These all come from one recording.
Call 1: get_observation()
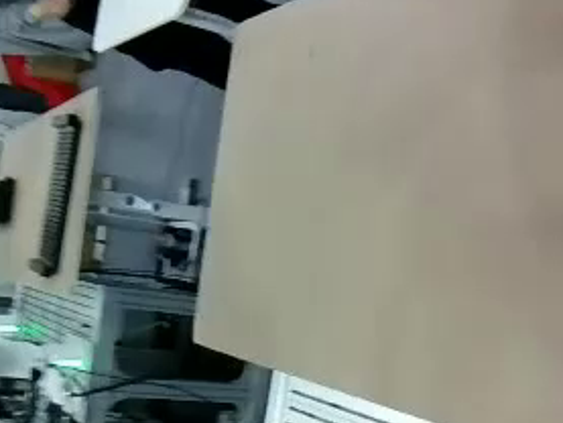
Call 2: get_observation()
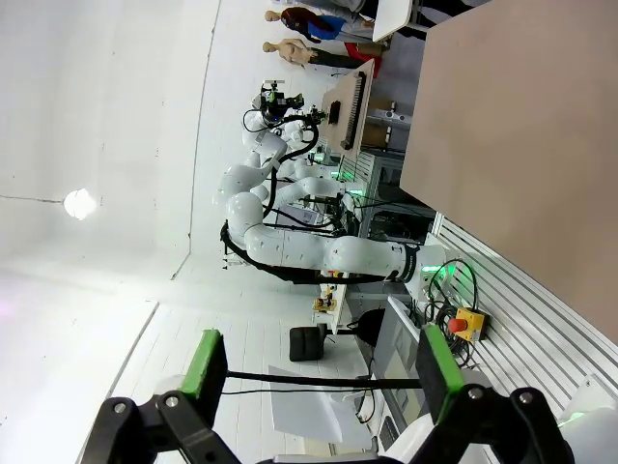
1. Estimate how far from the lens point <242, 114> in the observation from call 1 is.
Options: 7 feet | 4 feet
4 feet
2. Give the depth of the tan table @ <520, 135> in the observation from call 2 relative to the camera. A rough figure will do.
2 feet
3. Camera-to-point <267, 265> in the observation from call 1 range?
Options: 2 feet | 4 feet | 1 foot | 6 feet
4 feet
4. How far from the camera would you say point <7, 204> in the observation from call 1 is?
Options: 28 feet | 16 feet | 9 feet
9 feet
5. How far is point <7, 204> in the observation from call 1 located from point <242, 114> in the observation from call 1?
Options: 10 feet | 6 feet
6 feet
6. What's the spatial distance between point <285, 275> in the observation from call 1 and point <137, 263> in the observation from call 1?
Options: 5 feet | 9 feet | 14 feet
9 feet
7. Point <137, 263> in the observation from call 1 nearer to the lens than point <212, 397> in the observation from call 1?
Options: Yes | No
No
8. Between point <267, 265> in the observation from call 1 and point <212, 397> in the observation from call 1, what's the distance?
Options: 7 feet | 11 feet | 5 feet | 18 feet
5 feet
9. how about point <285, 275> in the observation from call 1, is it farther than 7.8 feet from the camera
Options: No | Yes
No
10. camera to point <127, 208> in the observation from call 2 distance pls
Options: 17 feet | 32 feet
17 feet
